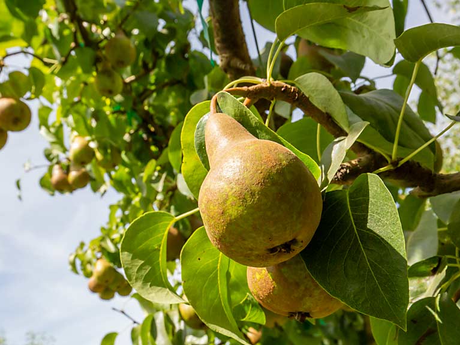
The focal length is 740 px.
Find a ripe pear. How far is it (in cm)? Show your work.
Pixel: (255, 197)
Opposite edges: (215, 114), (286, 259)
Size in pixels = √((286 − 215)² + (259 − 114)²) = 161 px
True size ≈ 8.9 cm
Distance from the camera = focal length × true size ÷ size in pixels = 740 × 8.9 ÷ 161 = 40.9 cm
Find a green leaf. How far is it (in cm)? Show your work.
Pixel: (362, 251)
Opposite edges: (350, 187), (376, 317)
Size in pixels = √((376 − 350)² + (317 − 187)²) = 133 px
True size ≈ 7.7 cm
Distance from the camera = focal length × true size ÷ size in pixels = 740 × 7.7 ÷ 133 = 42.8 cm
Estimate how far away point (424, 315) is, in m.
0.524
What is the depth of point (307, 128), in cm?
61.2
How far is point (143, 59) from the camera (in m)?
1.341
